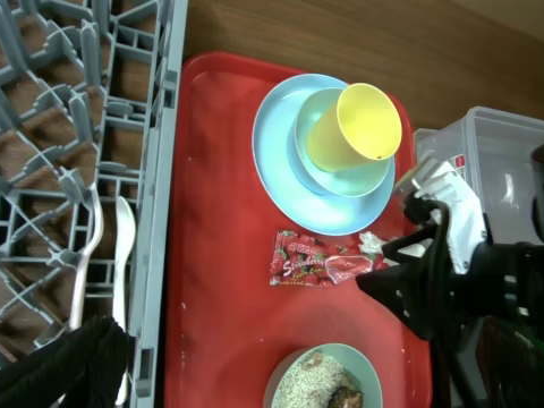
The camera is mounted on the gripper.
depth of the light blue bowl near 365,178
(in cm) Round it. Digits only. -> 39
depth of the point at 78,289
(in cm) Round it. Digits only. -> 29
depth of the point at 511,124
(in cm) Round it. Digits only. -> 42
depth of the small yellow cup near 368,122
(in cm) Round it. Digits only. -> 35
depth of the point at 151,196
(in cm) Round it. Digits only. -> 27
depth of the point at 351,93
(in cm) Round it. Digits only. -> 34
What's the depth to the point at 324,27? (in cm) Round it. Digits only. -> 46
